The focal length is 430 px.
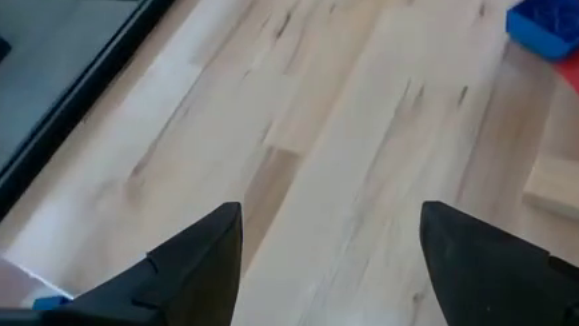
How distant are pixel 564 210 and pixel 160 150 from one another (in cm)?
27.1

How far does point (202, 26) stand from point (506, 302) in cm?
38.8

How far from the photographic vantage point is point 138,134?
356 millimetres

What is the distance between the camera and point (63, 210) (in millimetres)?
339

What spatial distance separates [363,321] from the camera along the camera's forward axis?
0.739 ft

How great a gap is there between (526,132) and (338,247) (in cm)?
12.7

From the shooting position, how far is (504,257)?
2.92 inches

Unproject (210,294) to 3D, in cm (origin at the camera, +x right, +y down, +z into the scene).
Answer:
(-1.4, 2.4, 7.9)

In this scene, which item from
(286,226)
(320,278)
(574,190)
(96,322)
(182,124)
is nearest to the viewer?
(96,322)

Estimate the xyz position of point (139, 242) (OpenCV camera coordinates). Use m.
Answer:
(-0.103, 0.054, 0.298)

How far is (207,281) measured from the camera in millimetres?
78

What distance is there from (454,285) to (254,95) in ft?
0.87

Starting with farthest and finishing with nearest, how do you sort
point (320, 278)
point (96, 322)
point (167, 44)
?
point (167, 44)
point (320, 278)
point (96, 322)

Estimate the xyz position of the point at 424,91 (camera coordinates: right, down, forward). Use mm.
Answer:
(90, -48, 286)

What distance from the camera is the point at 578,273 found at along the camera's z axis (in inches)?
2.68

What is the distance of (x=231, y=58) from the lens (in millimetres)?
368

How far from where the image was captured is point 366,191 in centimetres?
26.2

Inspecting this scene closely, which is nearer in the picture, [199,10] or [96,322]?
[96,322]

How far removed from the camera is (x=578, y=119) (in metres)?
0.24

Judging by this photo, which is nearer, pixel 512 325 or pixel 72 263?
pixel 512 325

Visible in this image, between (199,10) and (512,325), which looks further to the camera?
(199,10)

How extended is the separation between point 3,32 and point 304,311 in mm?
2883

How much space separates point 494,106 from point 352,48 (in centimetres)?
11.3
